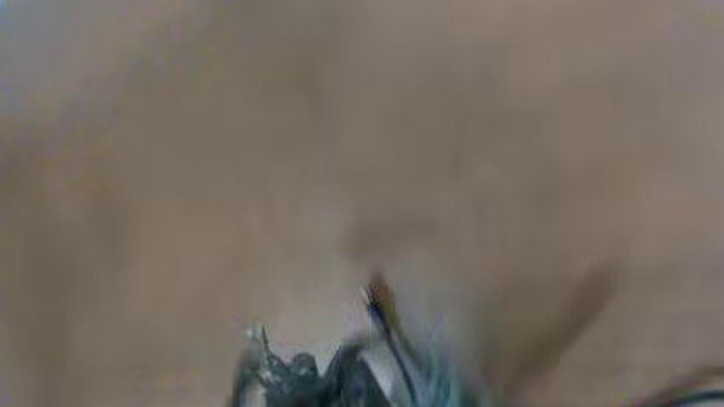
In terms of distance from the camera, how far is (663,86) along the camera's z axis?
21.8 centimetres

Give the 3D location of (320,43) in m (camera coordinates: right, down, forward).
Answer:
(-0.023, -0.088, 0.302)

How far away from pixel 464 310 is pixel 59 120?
384 millimetres

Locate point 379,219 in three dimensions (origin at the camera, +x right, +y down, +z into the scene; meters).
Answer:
(0.009, 0.008, 0.300)

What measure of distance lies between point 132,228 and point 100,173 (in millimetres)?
57

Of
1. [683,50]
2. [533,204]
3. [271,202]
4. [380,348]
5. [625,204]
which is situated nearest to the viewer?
[683,50]

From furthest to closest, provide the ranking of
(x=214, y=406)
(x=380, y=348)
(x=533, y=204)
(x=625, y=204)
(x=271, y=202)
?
(x=214, y=406)
(x=271, y=202)
(x=380, y=348)
(x=533, y=204)
(x=625, y=204)

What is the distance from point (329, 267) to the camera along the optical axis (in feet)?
1.063

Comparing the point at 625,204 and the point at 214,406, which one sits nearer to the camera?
the point at 625,204

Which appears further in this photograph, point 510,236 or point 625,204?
point 510,236

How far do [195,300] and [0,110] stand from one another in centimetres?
31.2

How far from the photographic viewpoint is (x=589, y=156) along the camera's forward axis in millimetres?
236

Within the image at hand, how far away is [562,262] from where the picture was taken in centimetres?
25.0

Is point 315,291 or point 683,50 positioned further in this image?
point 315,291

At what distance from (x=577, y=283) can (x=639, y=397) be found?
53 mm

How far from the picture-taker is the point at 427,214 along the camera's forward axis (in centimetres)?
28.3

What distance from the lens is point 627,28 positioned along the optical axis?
221 millimetres

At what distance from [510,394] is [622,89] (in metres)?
0.149

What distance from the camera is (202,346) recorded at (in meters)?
0.400

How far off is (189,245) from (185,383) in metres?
0.110

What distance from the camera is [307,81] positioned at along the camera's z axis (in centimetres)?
31.1

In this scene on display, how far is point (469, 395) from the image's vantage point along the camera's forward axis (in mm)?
287

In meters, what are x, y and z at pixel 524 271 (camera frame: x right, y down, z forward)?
(0.074, 0.031, 0.260)
